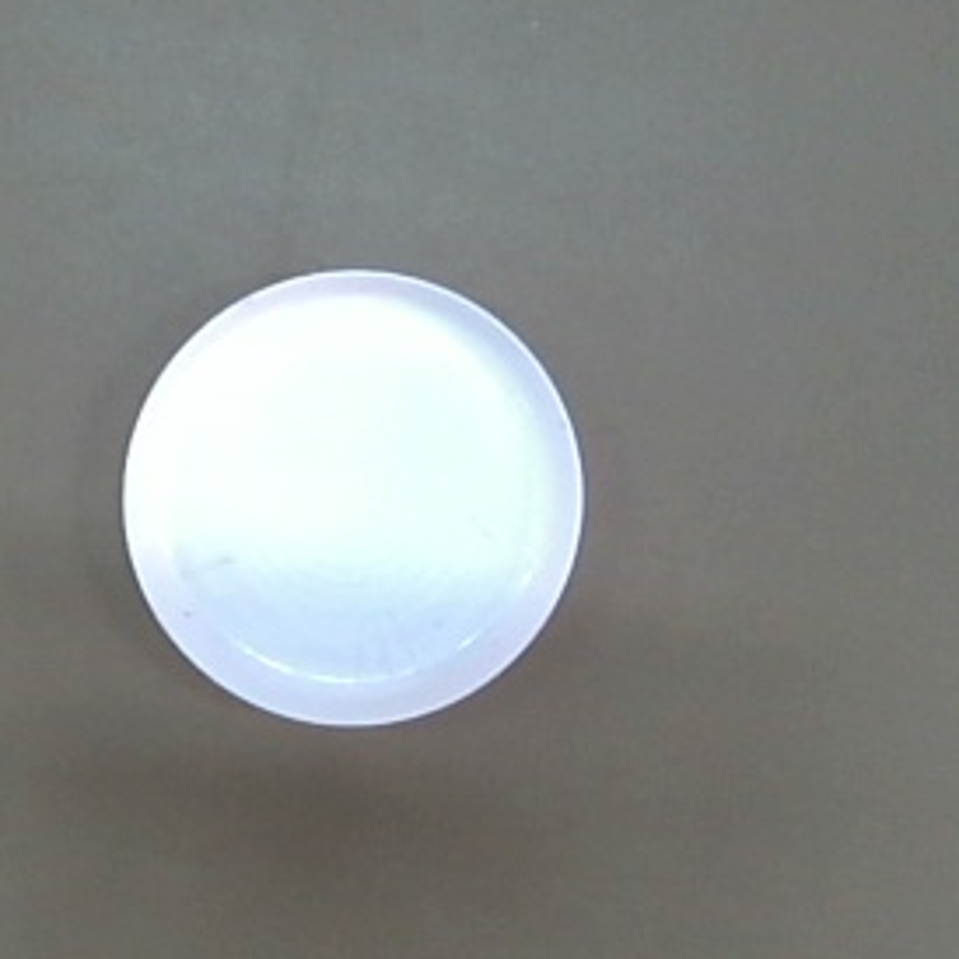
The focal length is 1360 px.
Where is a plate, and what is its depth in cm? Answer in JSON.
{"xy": [355, 498], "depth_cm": 56.1}
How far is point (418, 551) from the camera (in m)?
0.564
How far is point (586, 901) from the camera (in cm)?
59.1
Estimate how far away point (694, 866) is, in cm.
58.8
